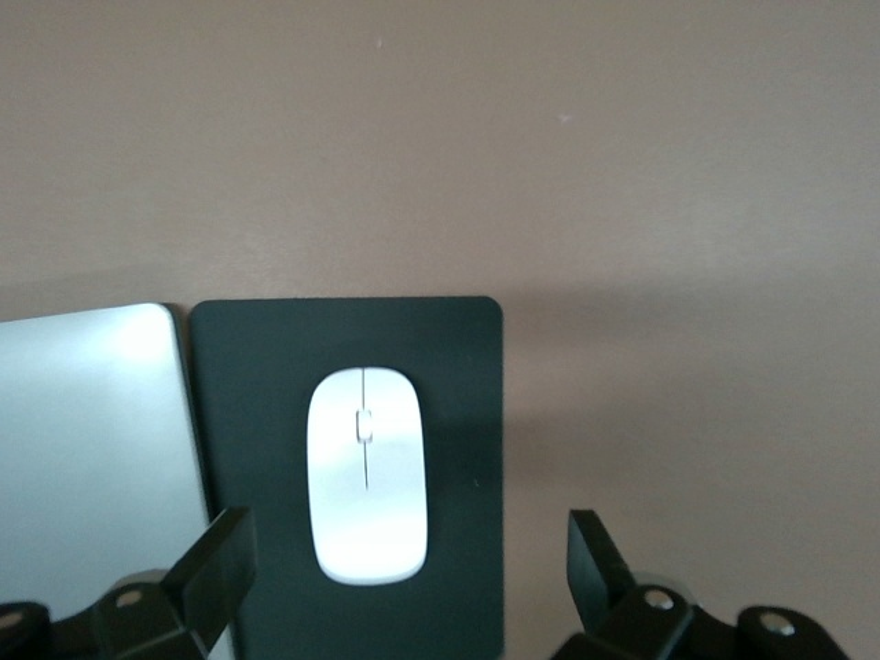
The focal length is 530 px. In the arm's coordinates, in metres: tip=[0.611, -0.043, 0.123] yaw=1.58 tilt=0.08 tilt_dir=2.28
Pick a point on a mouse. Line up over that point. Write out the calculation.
Mouse: at (366, 473)
Spot straight below the gripper: (411, 448)
Error right in the image ≈ -0.024 m
Error up in the image ≈ -0.013 m
Image right, in the arm's axes = (cos(yaw), sin(yaw)) = (cos(1.58), sin(1.58)) = (-0.009, 1.000)
Image up, in the arm's axes = (-sin(yaw), cos(yaw)) = (-1.000, -0.009)
Move = error right × image right + error up × image up = -0.024 × (-0.009, 1.000) + (-0.013) × (-1.000, -0.009) = (0.013, -0.024) m
New position = tip + move = (0.611, -0.043) + (0.013, -0.024) = (0.624, -0.067) m
Distance to move = √(0.013² + (-0.024)²) = 0.027 m
Lined up before the move (within 0.02 m)? 0.027 ≥ 0.02, so no
